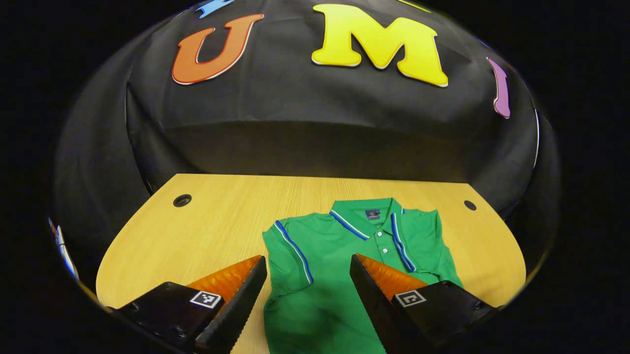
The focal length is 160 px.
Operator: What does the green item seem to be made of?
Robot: Knitted fabric
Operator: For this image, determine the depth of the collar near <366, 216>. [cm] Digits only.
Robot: 32.3
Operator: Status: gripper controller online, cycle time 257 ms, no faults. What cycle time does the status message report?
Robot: The reported cycle time is 257 ms.
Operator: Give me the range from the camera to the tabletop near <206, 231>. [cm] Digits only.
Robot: 25.3
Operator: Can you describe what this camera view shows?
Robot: A green polo shirt with blue and white stripes lies on a light wood-look table, with two gripper fingers reaching in from the bottom. Behind the table is a black backdrop with large colorful letters on it, including an orange U and a yellow M. The wide-angle view is surrounded by black at the edges.
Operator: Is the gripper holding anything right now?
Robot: No, its fingers are apart and nothing is held between them.
